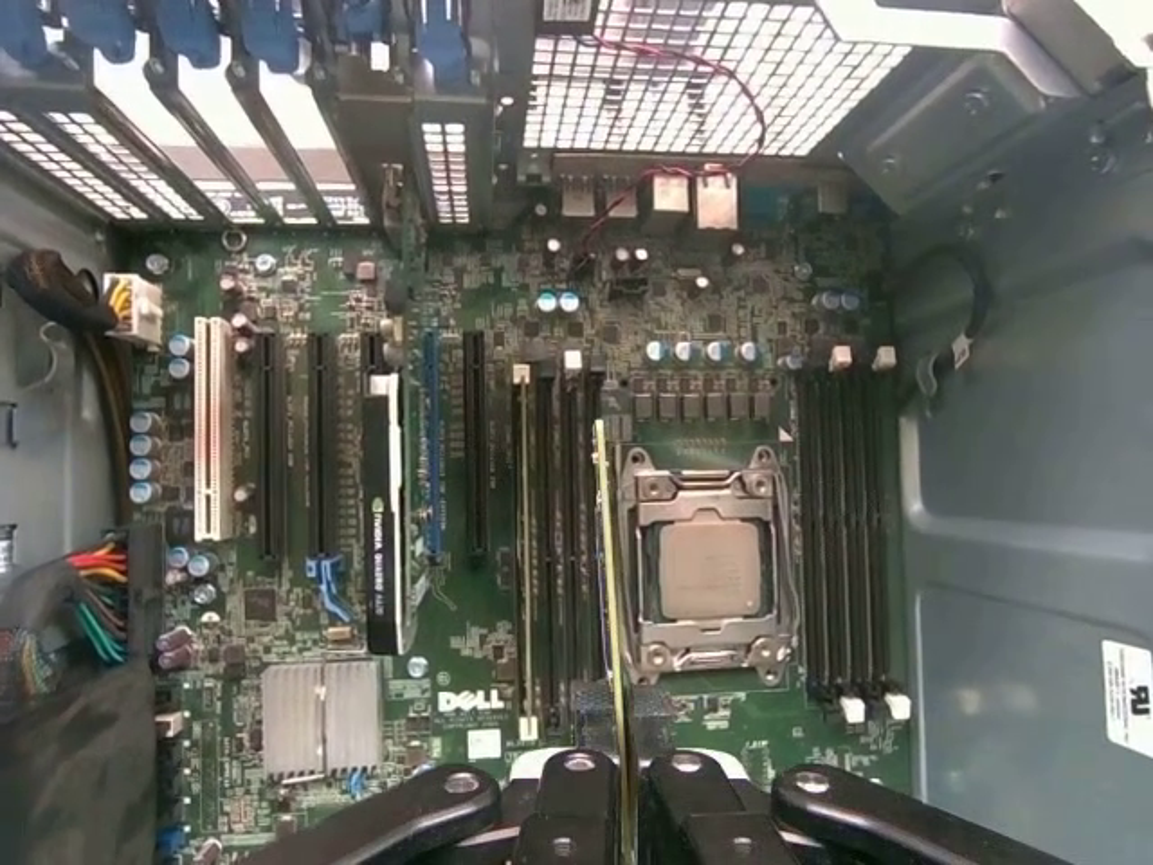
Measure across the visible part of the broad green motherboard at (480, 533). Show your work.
True size ≈ 29.8 cm
Edge pixels: (169, 549), (890, 512)
Apparent size = √((890 − 169)² + (549 − 512)²) = 722 px
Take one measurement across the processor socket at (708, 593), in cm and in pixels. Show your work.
True size ≈ 8.3 cm
Edge pixels: (708, 471), (708, 669)
Apparent size = 669 − 471 = 198 px
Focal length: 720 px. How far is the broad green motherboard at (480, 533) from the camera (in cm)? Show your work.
Distance from the camera = focal length × true size ÷ apparent size = 720 × 29.8 ÷ 722 = 29.7 cm
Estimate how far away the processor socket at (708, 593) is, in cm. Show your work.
Distance from the camera = focal length × true size ÷ apparent size = 720 × 8.3 ÷ 198 = 30.2 cm
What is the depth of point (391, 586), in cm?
22.2
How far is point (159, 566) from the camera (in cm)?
27.1
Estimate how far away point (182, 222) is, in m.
0.277
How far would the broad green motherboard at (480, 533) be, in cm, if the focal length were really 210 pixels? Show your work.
Distance from the camera = focal length × true size ÷ apparent size = 210 × 29.8 ÷ 722 = 8.7 cm
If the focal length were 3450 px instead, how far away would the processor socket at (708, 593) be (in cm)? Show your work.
Distance from the camera = focal length × true size ÷ apparent size = 3450 × 8.3 ÷ 198 = 144.6 cm
